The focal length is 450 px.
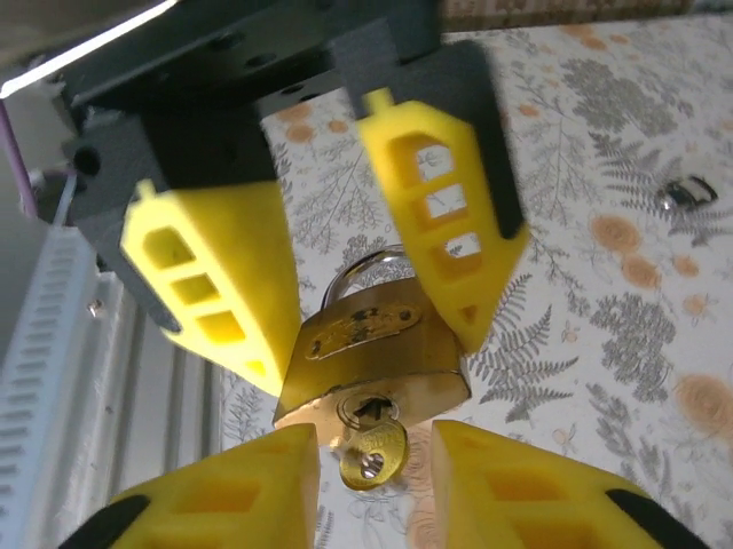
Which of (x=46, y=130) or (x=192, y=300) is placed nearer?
(x=192, y=300)

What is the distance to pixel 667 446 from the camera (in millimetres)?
270

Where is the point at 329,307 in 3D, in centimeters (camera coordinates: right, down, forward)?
(-1.1, 0.9, 12.6)

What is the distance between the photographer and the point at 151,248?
0.325 ft

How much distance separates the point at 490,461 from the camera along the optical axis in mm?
72

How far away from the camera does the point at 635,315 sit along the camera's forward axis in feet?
1.066

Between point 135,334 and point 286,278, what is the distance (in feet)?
0.762

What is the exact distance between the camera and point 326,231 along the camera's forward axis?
0.368 metres

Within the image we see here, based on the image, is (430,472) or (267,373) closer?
(267,373)

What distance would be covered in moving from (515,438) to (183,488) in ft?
0.807

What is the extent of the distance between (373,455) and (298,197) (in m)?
0.317

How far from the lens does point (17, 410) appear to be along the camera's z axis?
0.908 ft

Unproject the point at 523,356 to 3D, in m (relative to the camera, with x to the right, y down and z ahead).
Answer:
(0.105, 0.056, 0.304)

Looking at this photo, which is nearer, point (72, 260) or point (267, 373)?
point (267, 373)

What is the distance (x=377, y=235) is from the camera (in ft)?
1.203

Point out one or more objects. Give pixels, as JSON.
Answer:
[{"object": "silver shackle", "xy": [364, 267]}]

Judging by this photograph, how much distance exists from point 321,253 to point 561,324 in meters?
0.187

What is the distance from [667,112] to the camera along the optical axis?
0.477 metres
